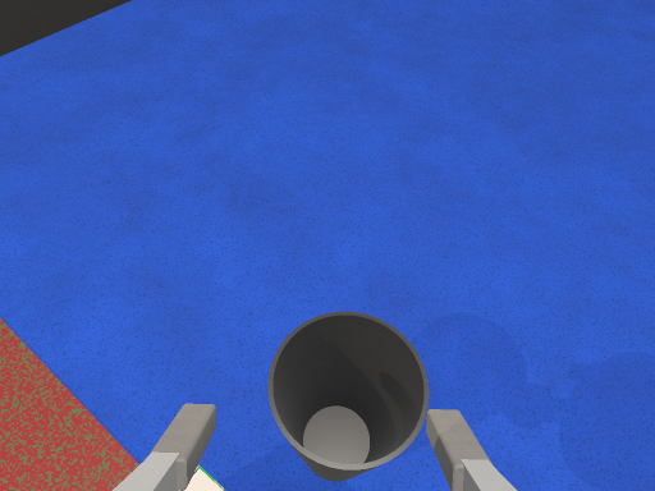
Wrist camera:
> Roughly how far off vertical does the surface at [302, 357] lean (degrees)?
8 degrees.
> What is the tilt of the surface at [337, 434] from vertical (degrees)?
90 degrees.
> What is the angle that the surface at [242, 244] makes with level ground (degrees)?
0 degrees.
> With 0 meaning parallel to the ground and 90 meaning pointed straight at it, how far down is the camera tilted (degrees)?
51 degrees.
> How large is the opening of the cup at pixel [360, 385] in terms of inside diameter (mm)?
58 mm.
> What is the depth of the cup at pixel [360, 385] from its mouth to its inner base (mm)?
83 mm.
